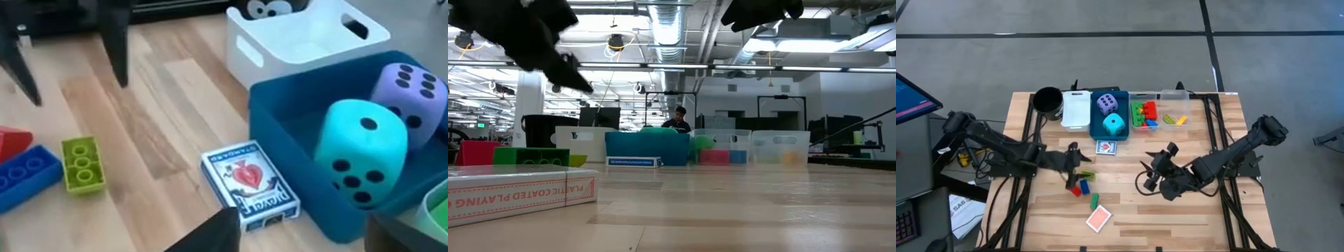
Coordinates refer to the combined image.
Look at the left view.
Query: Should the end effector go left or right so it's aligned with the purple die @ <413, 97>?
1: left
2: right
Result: 2: right
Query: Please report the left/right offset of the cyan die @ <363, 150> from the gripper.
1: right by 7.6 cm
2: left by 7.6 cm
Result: 1: right by 7.6 cm
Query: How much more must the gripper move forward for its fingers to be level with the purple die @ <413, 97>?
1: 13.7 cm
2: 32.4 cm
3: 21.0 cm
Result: 2: 32.4 cm
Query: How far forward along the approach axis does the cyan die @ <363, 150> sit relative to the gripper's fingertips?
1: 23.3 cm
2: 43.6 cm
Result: 1: 23.3 cm
